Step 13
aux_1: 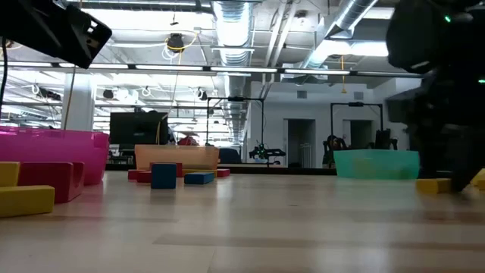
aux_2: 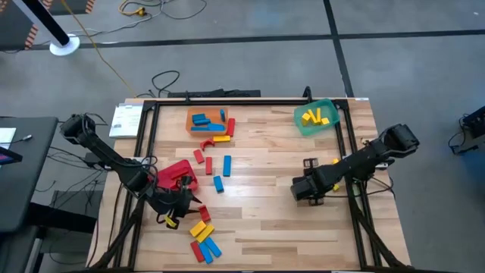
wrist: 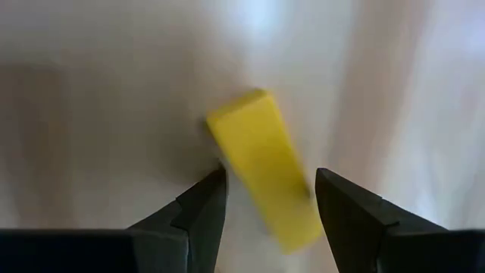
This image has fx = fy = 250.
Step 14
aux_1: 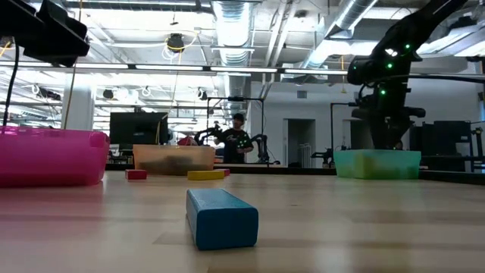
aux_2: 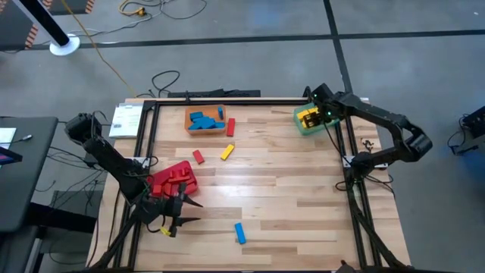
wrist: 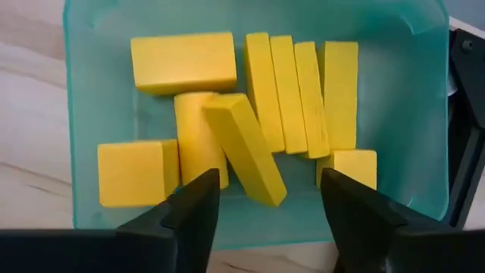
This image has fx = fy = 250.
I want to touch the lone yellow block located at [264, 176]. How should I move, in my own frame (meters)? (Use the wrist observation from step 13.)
left 0.003 metres; up 0.008 metres; back 0.010 metres
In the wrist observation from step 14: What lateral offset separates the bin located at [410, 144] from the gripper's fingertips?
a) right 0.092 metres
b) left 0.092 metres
a
